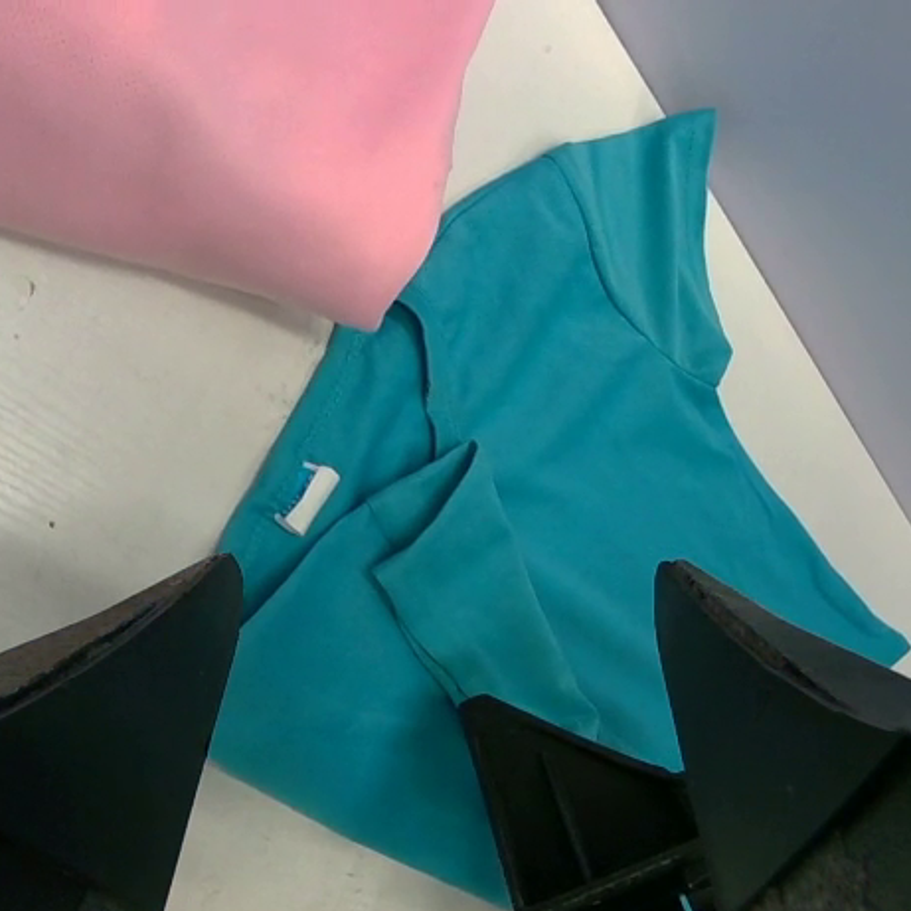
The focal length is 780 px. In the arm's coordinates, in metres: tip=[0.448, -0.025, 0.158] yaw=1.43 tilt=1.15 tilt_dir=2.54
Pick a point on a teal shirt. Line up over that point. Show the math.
Teal shirt: pixel (639, 435)
Spot straight below the gripper: (155, 554)
Error right in the image ≈ 0.262 m
Error up in the image ≈ 0.064 m
Image right, in the arm's axes = (cos(yaw), sin(yaw)) = (cos(1.43), sin(1.43)) = (0.140, 0.990)
Image up, in the arm's axes = (-sin(yaw), cos(yaw)) = (-0.990, 0.140)
Move = error right * image right + error up * image up = 0.262 * (0.140, 0.990) + 0.064 * (-0.990, 0.140) = (-0.027, 0.268) m
Goal = tip + move = (0.448, -0.025) + (-0.027, 0.268) = (0.421, 0.243) m
Length of the move = sqrt((-0.027)^2 + 0.268^2) = 0.269 m
Already lined up (within 0.02 m)? 0.269 >= 0.02, so no
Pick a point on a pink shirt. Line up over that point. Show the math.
Pink shirt: pixel (145, 119)
Spot straight below the gripper: (155, 554)
Error right in the image ≈ -0.028 m
Error up in the image ≈ 0.113 m
Image right, in the arm's axes = (cos(yaw), sin(yaw)) = (cos(1.43), sin(1.43)) = (0.140, 0.990)
Image up, in the arm's axes = (-sin(yaw), cos(yaw)) = (-0.990, 0.140)
Move = error right * image right + error up * image up = -0.028 * (0.140, 0.990) + 0.113 * (-0.990, 0.140) = (-0.116, -0.012) m
Goal = tip + move = (0.448, -0.025) + (-0.116, -0.012) = (0.332, -0.037) m
Length of the move = sqrt((-0.116)^2 + (-0.012)^2) = 0.117 m
Already lined up (within 0.02 m)? 0.117 >= 0.02, so no
